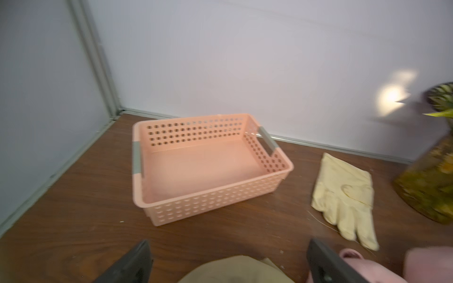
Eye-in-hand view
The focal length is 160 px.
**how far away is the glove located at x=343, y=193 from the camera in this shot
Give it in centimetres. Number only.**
40.6

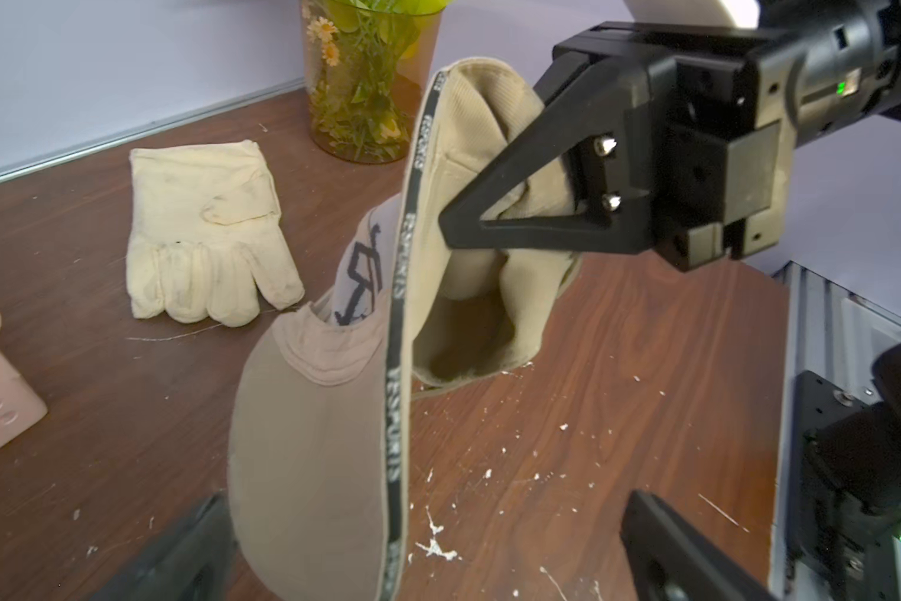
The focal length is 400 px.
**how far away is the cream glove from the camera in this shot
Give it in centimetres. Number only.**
37.0

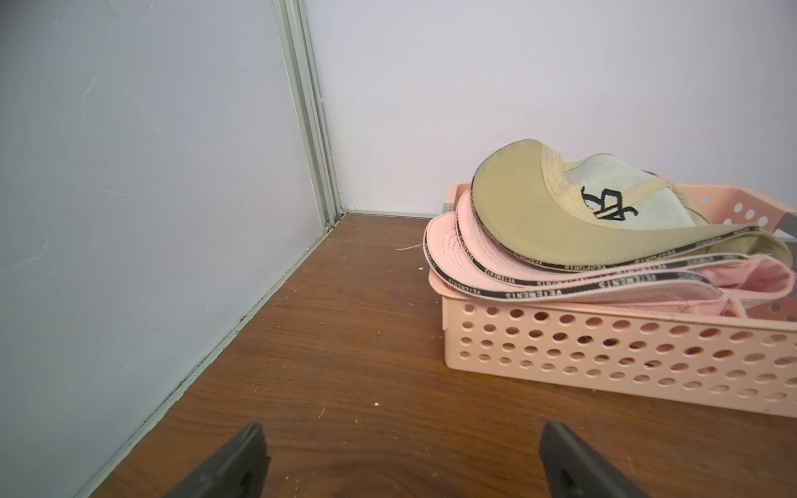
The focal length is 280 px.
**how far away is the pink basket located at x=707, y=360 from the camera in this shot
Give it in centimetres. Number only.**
17.7

